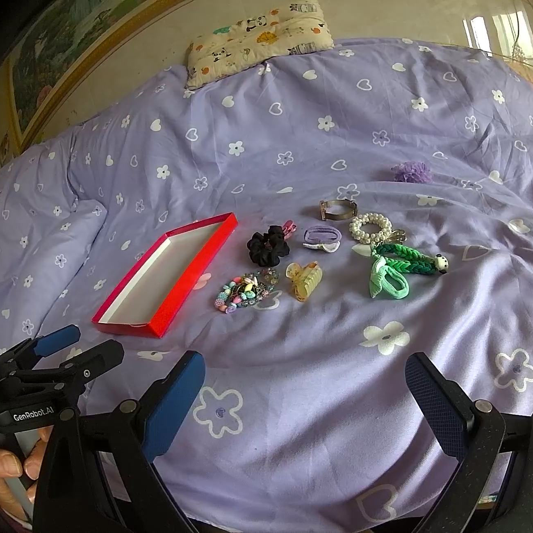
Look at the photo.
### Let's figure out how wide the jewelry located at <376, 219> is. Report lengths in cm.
About 5.6 centimeters.

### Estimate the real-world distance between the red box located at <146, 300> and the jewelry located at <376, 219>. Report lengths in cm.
About 39.3 centimeters.

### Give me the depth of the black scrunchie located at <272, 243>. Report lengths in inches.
About 13.7 inches.

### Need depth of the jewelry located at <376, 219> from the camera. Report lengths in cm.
About 33.3 centimeters.

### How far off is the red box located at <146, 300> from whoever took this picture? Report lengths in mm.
About 374 millimeters.

